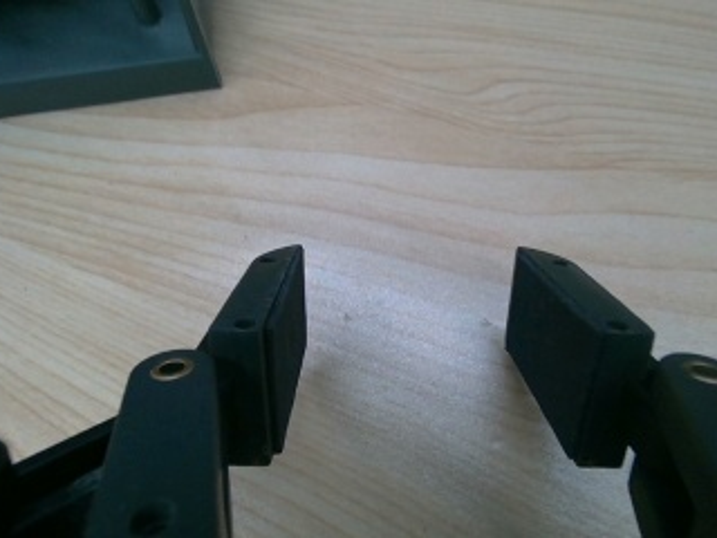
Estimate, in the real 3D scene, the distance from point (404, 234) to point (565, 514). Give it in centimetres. About 7 cm
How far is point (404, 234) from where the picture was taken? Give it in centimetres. About 13 cm
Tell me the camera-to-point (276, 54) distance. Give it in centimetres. About 18 cm
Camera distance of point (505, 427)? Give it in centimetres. About 10 cm
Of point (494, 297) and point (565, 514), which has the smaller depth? Point (565, 514)
